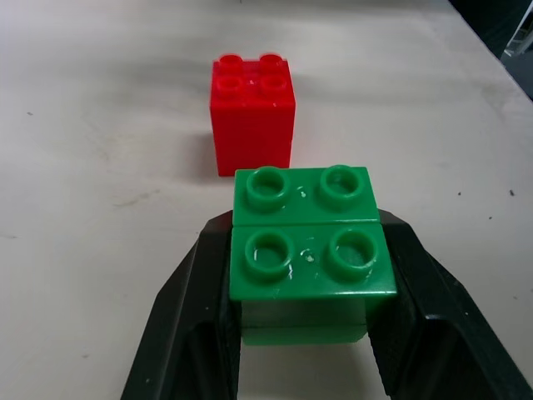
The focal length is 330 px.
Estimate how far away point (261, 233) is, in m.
0.067
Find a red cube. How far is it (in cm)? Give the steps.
Location: (252, 106)
Edges: (211, 115), (294, 115)
Size in the image = 294 - 211 = 83 px
Real size ≈ 3.0 cm
Distance from the camera = focal length × real size / size in the image = 330 × 3.0 / 83 = 11.9 cm
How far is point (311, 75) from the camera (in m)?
0.191
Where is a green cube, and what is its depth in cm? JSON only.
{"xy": [311, 268], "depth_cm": 6.5}
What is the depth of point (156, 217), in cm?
12.9
